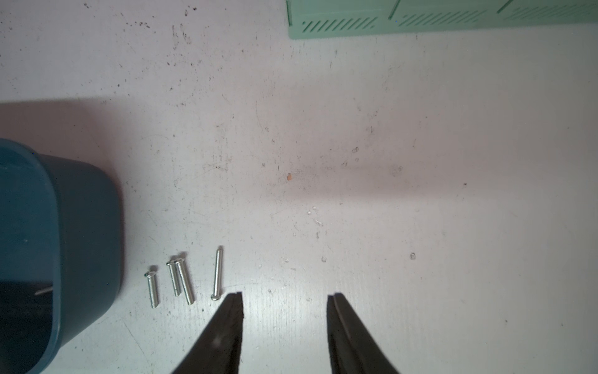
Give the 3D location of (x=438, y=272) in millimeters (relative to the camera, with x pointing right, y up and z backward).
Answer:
(133, -72, -186)

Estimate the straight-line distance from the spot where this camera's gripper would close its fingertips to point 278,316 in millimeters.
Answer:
121

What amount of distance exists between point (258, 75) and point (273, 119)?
0.139 ft

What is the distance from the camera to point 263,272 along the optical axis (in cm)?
19.9

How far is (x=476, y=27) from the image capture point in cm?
17.9

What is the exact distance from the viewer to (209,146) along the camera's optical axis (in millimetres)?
203

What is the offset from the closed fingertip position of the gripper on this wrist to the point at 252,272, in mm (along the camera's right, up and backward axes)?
(-36, -25, -104)

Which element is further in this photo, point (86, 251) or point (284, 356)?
point (284, 356)

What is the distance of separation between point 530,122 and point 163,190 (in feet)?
1.107

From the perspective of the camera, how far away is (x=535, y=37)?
7.04 inches

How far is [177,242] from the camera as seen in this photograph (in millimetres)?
206

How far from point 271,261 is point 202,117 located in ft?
0.477

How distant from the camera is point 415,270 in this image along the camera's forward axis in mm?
188

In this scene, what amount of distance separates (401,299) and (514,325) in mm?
95

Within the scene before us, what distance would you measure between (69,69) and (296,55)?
235 mm

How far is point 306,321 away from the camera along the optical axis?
195mm

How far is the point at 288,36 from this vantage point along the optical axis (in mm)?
197

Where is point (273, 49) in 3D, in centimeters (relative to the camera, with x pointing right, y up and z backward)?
(-1.5, 12.1, -19.8)

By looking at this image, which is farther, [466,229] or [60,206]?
[466,229]

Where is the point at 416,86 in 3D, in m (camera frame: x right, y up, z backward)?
(0.114, 0.084, -0.187)

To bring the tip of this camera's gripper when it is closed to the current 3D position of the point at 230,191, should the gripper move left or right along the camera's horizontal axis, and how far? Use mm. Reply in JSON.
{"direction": "left", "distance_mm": 57}

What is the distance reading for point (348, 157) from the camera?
19.2 centimetres

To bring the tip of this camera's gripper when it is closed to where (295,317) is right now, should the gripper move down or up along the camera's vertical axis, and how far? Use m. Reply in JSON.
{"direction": "down", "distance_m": 0.063}

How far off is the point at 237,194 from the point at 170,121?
0.312 ft

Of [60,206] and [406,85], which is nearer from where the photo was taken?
[60,206]
